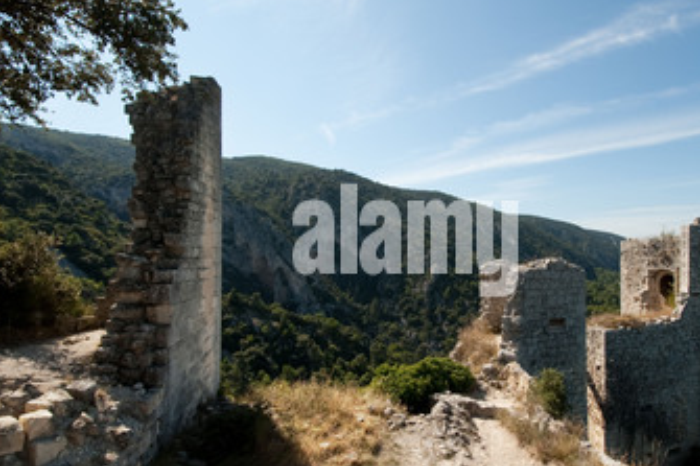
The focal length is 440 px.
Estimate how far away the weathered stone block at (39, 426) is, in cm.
355.3
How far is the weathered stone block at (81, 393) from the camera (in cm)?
434.4
